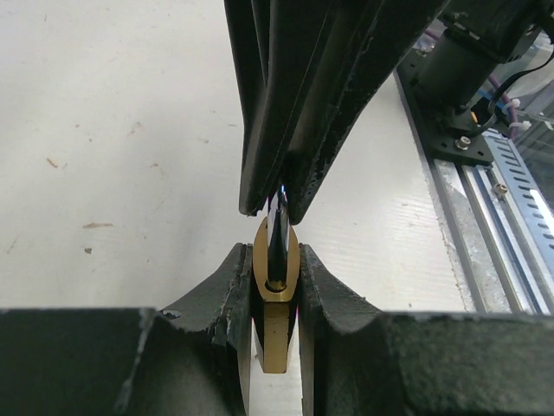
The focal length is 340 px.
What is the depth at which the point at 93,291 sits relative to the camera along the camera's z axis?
0.562 feet

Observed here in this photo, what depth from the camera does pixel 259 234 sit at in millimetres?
114

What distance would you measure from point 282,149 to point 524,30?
11.57 inches

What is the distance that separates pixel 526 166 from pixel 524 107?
0.124m

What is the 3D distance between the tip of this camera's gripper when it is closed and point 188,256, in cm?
6.9

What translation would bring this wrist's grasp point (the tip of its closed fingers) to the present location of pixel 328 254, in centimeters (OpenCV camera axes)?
(3.3, 0.9, 6.9)

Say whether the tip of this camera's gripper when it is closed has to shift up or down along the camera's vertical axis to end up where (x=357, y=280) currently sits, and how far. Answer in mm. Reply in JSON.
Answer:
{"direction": "down", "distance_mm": 25}

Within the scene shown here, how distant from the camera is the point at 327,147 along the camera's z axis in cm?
8.7

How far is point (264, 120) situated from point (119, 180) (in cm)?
16.3

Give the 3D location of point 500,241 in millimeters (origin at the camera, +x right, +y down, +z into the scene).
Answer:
(177, 24, 266)

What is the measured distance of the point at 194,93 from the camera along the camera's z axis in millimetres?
283

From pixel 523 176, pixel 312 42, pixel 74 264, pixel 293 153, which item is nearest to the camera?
pixel 312 42

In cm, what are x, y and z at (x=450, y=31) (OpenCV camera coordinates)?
(16.2, -16.8, 31.4)

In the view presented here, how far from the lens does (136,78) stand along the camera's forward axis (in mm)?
277

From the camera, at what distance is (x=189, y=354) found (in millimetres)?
49

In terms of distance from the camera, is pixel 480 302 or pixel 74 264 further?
pixel 480 302

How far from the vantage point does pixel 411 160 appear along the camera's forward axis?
0.296 m

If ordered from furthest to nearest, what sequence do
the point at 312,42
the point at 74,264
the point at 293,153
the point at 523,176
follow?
the point at 523,176 > the point at 74,264 > the point at 293,153 > the point at 312,42

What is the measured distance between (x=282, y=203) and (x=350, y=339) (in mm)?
59

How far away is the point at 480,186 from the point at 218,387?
1.022 ft

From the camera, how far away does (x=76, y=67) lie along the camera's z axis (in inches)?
10.56

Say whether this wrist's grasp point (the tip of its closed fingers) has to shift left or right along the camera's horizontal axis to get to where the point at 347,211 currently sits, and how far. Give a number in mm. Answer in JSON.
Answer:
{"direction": "right", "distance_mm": 50}

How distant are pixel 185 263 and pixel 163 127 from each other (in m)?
0.114

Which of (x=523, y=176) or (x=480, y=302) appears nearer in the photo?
(x=480, y=302)

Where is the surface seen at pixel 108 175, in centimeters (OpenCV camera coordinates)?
(-10.8, -2.3, 21.5)

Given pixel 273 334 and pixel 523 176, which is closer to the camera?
pixel 273 334

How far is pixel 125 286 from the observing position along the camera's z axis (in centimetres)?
17.6
